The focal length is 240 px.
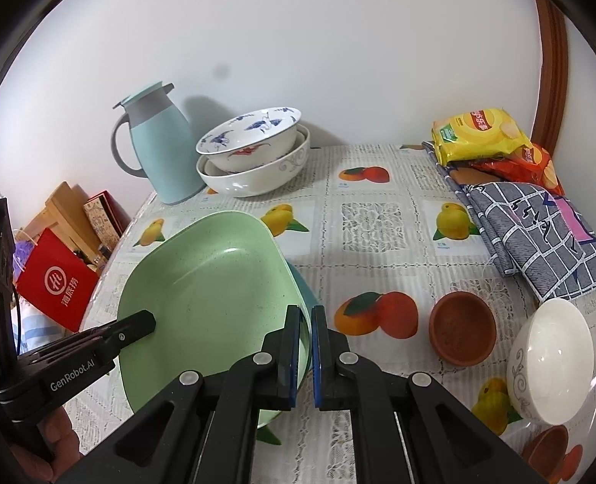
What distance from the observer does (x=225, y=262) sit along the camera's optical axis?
17.4 cm

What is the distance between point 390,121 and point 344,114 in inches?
3.68

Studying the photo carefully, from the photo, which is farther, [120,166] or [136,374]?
[120,166]

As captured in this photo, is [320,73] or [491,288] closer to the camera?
[491,288]

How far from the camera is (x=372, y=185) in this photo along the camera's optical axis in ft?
1.13

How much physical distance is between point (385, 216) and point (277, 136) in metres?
0.18

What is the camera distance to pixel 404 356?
18.0 centimetres

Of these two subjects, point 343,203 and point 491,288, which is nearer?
point 491,288

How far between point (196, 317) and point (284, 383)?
113mm

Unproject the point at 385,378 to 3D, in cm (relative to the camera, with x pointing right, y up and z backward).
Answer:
(2.9, -4.5, -6.5)

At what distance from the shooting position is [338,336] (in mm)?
90

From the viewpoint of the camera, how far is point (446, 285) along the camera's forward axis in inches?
8.49

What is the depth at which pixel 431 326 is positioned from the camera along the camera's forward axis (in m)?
0.17

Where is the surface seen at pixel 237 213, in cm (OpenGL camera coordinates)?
(-4.2, 2.1, -16.1)

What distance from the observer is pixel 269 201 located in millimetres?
362

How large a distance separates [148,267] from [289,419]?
6.90 inches

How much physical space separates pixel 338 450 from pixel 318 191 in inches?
12.98

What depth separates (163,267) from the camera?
169mm

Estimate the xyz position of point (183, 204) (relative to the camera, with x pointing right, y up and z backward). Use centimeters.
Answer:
(-22.5, 7.6, -41.9)

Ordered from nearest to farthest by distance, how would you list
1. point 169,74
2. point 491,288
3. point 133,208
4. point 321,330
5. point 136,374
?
point 321,330 < point 136,374 < point 491,288 < point 169,74 < point 133,208

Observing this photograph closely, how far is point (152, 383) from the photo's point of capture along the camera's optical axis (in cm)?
12.0

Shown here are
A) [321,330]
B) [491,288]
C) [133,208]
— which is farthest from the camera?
[133,208]

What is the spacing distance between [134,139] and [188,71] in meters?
0.18
